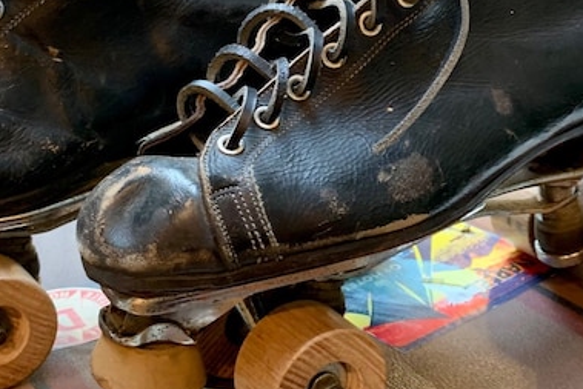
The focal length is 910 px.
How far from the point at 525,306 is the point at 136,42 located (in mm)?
336

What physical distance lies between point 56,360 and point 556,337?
0.33 meters

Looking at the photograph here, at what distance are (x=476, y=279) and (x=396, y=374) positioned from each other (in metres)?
0.16

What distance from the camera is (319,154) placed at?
0.47 metres

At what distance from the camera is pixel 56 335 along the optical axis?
1.99ft

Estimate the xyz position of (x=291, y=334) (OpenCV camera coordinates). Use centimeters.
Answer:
(0, 7, 49)

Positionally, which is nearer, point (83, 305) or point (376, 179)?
point (376, 179)

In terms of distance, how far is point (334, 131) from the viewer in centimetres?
48

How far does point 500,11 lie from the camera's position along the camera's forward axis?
534mm

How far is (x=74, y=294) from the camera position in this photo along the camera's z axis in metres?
0.71

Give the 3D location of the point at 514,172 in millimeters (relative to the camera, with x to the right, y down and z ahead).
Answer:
(140, -13, 567)

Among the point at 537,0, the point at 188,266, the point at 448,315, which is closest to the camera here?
the point at 188,266

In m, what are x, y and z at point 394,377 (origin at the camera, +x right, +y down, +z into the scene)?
(0.07, 0.12, 0.59)

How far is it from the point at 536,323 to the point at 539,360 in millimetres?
50

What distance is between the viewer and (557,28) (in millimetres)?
564

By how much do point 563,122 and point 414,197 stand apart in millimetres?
145

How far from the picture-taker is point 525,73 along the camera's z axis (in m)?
0.54

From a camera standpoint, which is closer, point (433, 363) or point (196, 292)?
point (196, 292)

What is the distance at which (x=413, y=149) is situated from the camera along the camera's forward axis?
493 mm

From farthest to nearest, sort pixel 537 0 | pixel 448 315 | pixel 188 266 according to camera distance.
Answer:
pixel 448 315
pixel 537 0
pixel 188 266

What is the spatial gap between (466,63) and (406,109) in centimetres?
5

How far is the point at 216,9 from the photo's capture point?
0.61 metres

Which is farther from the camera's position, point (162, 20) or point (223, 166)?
point (162, 20)
